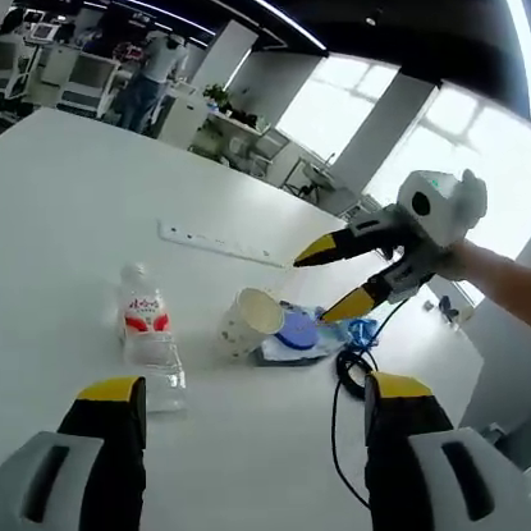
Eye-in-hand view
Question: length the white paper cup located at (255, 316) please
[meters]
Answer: It measures roughly 0.095 m.

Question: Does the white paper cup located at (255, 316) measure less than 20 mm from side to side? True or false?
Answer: false

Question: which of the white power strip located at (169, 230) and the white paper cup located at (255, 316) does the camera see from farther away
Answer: The white power strip.

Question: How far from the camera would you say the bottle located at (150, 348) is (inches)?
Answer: Roughly 8.9 in.

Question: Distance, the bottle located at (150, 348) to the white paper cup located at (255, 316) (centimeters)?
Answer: Roughly 13.3 cm.

